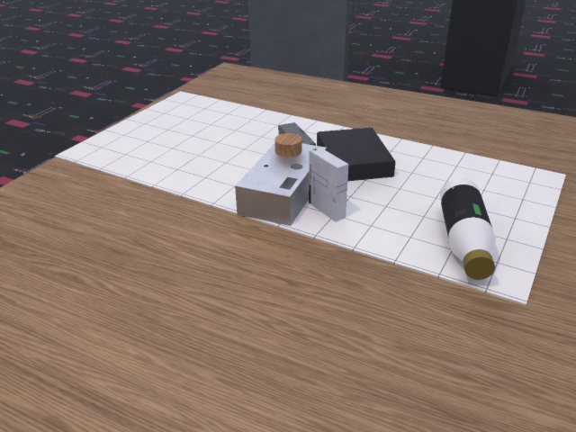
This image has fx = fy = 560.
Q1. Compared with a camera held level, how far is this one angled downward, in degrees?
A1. 34°

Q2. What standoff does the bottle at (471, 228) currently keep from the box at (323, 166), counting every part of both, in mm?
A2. 115 mm

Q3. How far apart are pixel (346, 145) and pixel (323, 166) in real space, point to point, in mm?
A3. 151 mm

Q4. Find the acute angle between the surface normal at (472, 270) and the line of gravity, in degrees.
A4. 90°

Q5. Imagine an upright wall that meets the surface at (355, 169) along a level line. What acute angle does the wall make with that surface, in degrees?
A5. 2°

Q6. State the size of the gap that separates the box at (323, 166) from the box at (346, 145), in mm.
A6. 48 mm

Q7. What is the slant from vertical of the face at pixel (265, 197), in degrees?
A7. 0°

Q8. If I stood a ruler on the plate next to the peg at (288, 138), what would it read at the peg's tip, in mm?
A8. 18 mm

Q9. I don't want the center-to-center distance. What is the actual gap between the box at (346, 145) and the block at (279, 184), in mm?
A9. 5 mm

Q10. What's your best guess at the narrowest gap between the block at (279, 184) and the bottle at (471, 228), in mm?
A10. 162 mm

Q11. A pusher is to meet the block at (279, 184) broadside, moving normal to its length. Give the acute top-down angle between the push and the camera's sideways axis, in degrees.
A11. 22°

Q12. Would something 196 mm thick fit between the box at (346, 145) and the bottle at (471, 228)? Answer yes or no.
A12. no

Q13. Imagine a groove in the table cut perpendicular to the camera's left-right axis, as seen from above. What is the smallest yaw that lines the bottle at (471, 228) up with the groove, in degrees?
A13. 7°

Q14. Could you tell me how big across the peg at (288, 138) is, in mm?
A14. 36 mm

